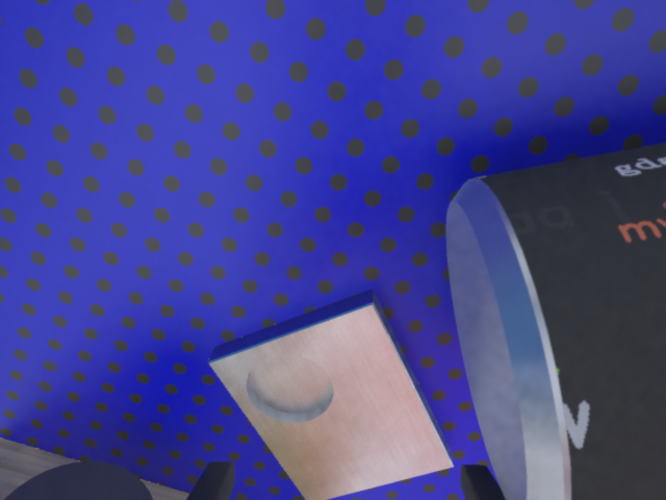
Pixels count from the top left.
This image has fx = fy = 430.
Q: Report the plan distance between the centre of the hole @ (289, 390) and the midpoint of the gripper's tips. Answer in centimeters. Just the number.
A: 2.0
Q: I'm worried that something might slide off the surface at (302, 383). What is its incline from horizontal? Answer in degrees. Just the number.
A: 0
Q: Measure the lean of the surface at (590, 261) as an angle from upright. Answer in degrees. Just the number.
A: 36
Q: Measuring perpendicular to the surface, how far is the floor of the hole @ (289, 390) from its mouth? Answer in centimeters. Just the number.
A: 0.4
